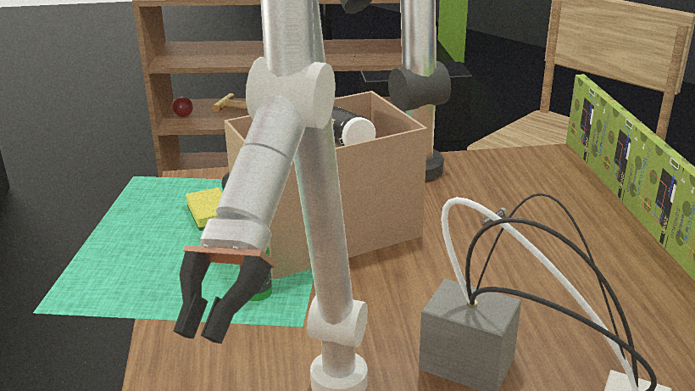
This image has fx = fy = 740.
distance the sponge near (203, 205) to pixel (267, 83) (cm): 81.1
greater camera distance (the sponge near (203, 205), pixel (157, 19)): pixel (157, 19)
pixel (495, 381) distance from viewpoint (cm): 101.8
pixel (638, 347) depth from viewpoint (cm): 111.6
pixel (625, 323) distance from lens (cm): 94.2
dist pixel (394, 215) to pixel (495, 381) (cm): 40.3
more distant of pixel (394, 215) / pixel (267, 83): pixel (394, 215)
